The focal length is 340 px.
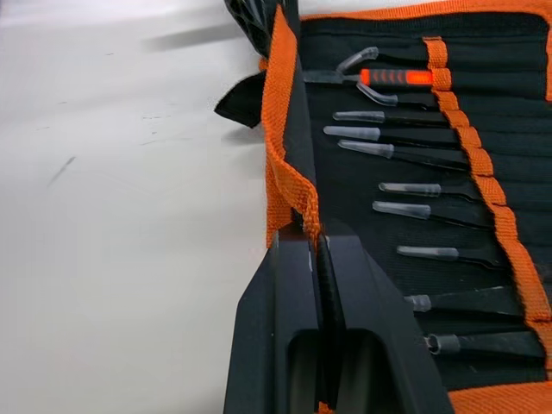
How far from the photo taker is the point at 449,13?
20.3 cm

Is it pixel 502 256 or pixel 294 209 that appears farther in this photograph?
pixel 502 256

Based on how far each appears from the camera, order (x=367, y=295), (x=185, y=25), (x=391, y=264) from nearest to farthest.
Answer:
(x=367, y=295) < (x=391, y=264) < (x=185, y=25)

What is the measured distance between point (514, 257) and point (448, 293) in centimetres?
3.2

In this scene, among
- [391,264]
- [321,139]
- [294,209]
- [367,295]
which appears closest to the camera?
[367,295]

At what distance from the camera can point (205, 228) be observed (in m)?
0.144

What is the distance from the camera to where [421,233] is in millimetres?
137

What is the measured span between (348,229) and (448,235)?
0.244ft

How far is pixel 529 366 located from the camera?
10.8 cm

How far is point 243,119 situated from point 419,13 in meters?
0.134

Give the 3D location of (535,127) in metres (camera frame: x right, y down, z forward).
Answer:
(0.133, -0.040, 0.172)

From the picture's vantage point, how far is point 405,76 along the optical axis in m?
0.185

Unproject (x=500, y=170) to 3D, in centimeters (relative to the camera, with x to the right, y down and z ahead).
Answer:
(10.4, -1.6, 15.5)

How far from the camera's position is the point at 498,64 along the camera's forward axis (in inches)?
7.54

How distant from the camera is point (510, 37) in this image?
202 mm

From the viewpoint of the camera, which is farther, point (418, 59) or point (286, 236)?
point (418, 59)

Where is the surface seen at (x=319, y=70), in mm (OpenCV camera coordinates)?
(24, -75, 189)

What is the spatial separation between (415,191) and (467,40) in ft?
0.382

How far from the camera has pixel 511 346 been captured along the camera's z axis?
0.111m

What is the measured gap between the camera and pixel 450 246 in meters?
0.133

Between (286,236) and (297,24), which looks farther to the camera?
(297,24)

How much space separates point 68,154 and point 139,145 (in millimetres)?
35

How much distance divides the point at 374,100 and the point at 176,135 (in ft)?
0.345
